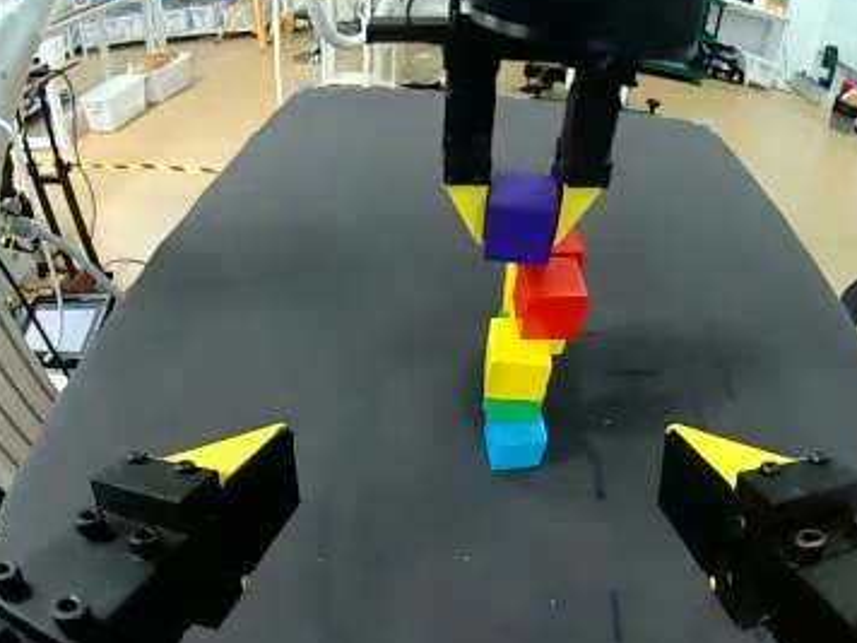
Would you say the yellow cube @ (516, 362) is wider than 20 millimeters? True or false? true
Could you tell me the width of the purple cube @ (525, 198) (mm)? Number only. 31
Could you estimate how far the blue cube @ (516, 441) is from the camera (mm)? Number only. 270
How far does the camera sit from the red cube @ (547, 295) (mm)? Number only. 237
